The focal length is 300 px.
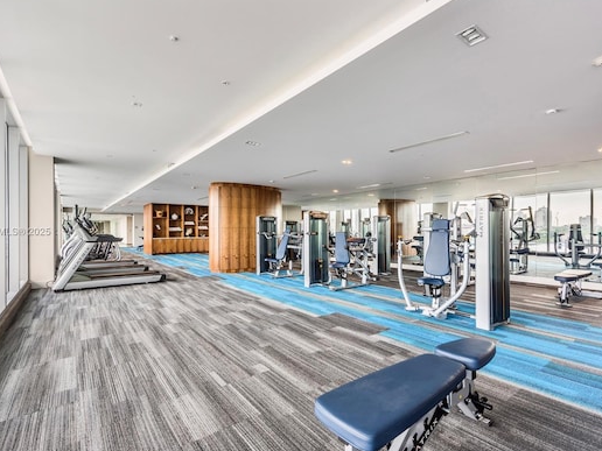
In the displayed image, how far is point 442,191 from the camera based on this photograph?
34.7 ft

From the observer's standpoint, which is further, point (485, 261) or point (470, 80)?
point (485, 261)

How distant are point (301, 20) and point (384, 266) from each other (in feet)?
25.5

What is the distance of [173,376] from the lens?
2493mm

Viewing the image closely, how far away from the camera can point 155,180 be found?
29.9 feet

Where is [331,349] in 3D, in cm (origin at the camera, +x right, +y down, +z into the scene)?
(31, 133, 320)

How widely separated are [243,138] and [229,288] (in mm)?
3431

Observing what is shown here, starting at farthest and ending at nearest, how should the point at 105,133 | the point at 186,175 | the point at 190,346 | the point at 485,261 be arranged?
the point at 186,175 → the point at 105,133 → the point at 485,261 → the point at 190,346

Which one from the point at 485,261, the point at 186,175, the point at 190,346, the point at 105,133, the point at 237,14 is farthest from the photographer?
the point at 186,175

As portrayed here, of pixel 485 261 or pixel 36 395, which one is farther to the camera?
pixel 485 261

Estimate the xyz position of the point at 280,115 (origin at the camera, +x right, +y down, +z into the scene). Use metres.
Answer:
(-0.31, -1.53, 4.16)

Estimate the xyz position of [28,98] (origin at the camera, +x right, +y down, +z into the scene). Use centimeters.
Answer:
(-372, -173, 374)

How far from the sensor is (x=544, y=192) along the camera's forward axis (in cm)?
876

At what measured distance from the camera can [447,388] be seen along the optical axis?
1.46 meters

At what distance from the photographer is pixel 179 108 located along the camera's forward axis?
14.0 feet

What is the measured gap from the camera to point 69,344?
313 centimetres

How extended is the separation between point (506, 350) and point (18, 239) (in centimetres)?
816

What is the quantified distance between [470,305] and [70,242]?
9077 mm

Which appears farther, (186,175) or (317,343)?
(186,175)

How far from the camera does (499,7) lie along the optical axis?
7.68ft

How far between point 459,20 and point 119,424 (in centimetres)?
383

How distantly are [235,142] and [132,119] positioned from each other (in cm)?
170

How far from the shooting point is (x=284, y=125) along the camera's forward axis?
453cm
